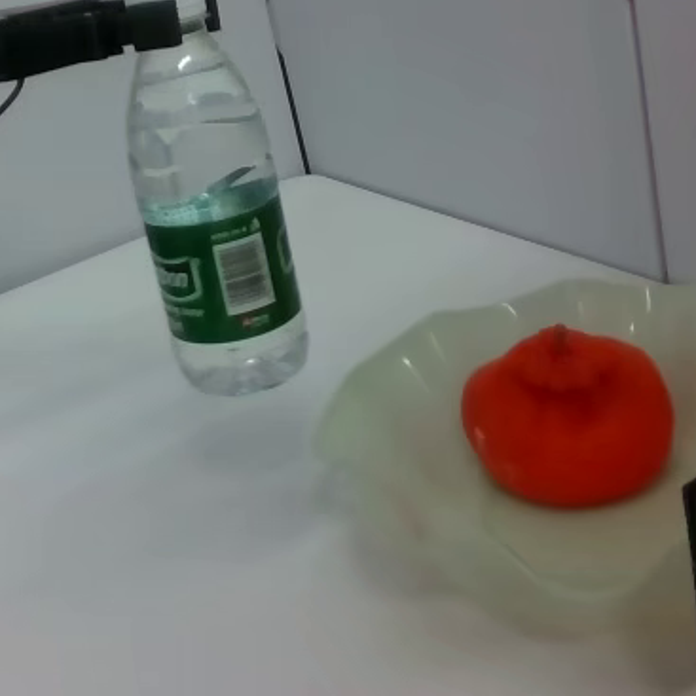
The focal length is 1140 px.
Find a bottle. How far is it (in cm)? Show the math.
Location: (201, 164)
Opposite edges: (137, 200), (273, 167)
Apparent size = sqrt((273 - 137)^2 + (200 - 167)^2) = 140 px
Physical size: about 5.9 cm
Distance from the camera = focal length * physical size / apparent size = 1140 * 5.9 / 140 = 48.0 cm
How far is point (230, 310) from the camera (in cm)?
48.7
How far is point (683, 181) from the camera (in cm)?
61.3
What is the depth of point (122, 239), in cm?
96.5
